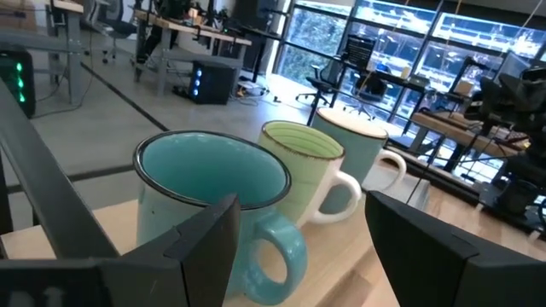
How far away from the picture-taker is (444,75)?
3.976 m

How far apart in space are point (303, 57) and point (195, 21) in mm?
1981

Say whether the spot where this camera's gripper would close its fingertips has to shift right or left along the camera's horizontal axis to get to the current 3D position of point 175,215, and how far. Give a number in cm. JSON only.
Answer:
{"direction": "left", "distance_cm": 6.9}

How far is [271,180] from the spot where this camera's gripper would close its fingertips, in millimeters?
112

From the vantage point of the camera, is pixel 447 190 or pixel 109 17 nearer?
pixel 447 190

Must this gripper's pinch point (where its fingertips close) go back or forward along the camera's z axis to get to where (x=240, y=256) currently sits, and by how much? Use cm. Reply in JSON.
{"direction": "forward", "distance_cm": 7.6}

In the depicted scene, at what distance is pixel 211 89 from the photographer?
3.539 m

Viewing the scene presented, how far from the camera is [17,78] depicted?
2.038 metres

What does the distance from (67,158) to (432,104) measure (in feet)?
13.756

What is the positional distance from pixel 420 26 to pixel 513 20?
1.145 meters

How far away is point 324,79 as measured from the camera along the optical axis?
178.76 inches

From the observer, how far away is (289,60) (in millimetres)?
4828

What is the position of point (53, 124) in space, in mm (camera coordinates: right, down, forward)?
(-1693, -246, 2078)

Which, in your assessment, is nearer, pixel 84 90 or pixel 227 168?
pixel 227 168

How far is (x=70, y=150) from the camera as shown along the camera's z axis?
72.54 inches

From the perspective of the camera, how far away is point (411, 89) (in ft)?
13.008

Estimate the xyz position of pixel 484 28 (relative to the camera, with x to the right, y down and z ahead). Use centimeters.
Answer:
(286.9, -176.0, 375.8)

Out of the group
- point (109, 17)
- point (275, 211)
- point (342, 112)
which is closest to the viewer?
point (275, 211)

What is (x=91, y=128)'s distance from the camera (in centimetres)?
217.9

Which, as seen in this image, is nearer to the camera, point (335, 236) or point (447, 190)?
point (335, 236)

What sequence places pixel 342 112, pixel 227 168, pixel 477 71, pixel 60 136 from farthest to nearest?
pixel 477 71, pixel 60 136, pixel 342 112, pixel 227 168

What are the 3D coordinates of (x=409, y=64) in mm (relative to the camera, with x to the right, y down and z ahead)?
(2004, -1383, 4123)

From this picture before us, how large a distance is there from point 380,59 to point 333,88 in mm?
837

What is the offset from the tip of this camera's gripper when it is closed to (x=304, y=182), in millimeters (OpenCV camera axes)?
(16, 5, 147)

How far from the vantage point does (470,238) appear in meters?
0.067

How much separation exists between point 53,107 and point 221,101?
73.22 inches

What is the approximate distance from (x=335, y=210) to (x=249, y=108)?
357.3 cm
